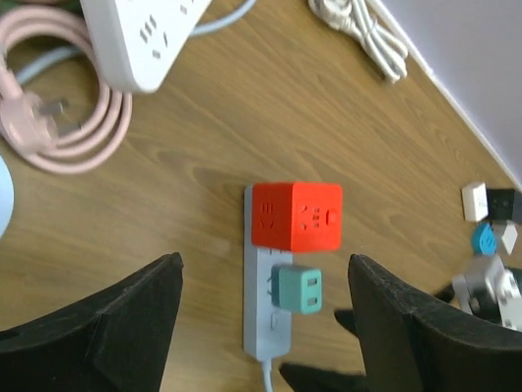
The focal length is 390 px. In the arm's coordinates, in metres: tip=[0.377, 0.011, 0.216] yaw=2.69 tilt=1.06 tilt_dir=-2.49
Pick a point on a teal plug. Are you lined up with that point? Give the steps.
Teal plug: at (295, 286)
Spot straight below the gripper: (114, 240)
Error right in the picture: about 0.139 m
Error up in the picture: about -0.045 m
Picture right, in the arm's axes = (cos(yaw), sin(yaw)) = (cos(2.69), sin(2.69)) = (-0.900, 0.436)
Picture up, in the arm's axes = (-sin(yaw), cos(yaw)) = (-0.436, -0.900)
Move = error right * picture right + error up * picture up = 0.139 * (-0.900, 0.436) + (-0.045) * (-0.436, -0.900) = (-0.105, 0.101) m
Goal = tip + move = (0.377, 0.011) + (-0.105, 0.101) = (0.272, 0.112) m
Length of the move = sqrt((-0.105)^2 + 0.101^2) = 0.146 m
Lined up (within 0.02 m)? 0.146 >= 0.02, so no
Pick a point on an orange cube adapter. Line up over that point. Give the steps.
Orange cube adapter: at (295, 217)
Spot straight below the gripper: (114, 240)
Error right in the picture: about 0.119 m
Error up in the picture: about 0.018 m
Picture right, in the arm's axes = (cos(yaw), sin(yaw)) = (cos(2.69), sin(2.69)) = (-0.900, 0.436)
Picture up, in the arm's axes = (-sin(yaw), cos(yaw)) = (-0.436, -0.900)
Move = error right * picture right + error up * picture up = 0.119 * (-0.900, 0.436) + 0.018 * (-0.436, -0.900) = (-0.115, 0.036) m
Goal = tip + move = (0.377, 0.011) + (-0.115, 0.036) = (0.262, 0.047) m
Length of the move = sqrt((-0.115)^2 + 0.036^2) = 0.121 m
Already lined up (within 0.02 m)? 0.121 >= 0.02, so no
